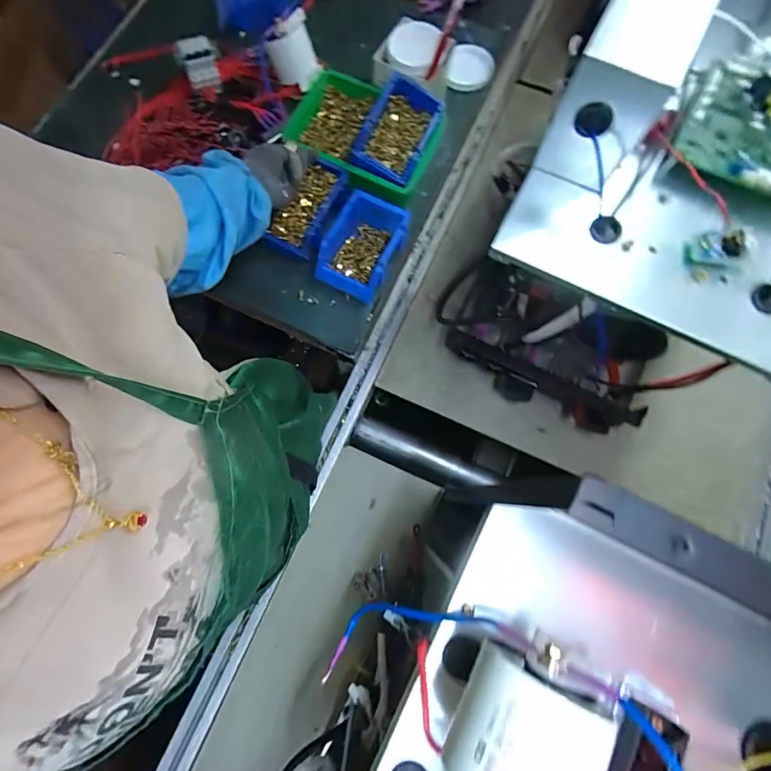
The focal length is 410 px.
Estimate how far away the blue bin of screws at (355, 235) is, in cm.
70.5
